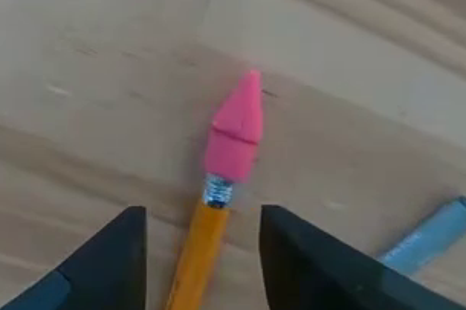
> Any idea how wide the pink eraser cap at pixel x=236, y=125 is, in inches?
0.5 inches or so.
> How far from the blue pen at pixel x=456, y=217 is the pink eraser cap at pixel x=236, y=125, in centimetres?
Best guess: 6.2 centimetres.
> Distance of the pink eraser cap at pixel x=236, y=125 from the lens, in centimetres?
About 11.6 centimetres from the camera.
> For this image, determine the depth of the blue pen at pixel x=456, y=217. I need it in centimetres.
12.4 centimetres or so.
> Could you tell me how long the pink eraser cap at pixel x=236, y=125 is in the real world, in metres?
I'd say 0.026 metres.
